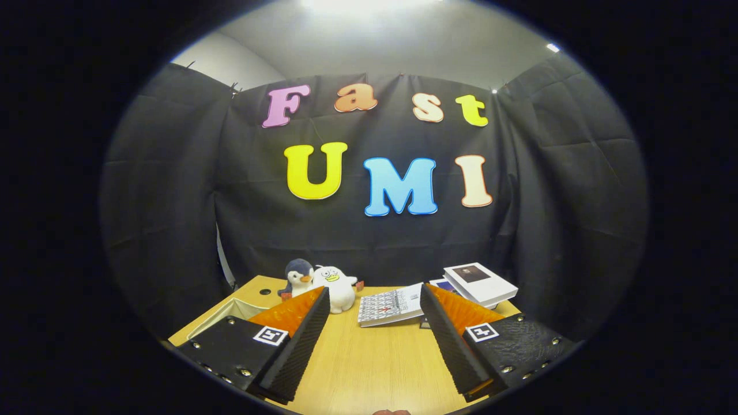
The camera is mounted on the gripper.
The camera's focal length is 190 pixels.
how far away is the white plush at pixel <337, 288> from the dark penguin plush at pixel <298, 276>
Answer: 13.6 centimeters.
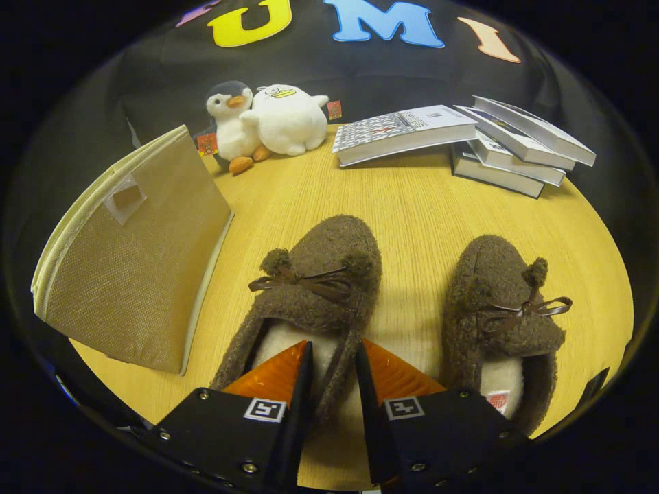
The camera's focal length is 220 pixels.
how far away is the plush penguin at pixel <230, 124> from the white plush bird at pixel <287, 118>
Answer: 11.5 centimeters.
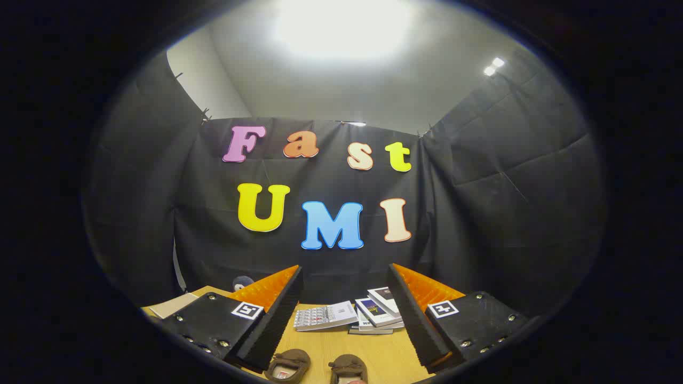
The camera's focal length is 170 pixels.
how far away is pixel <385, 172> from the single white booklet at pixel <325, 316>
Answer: 103.0 centimeters.
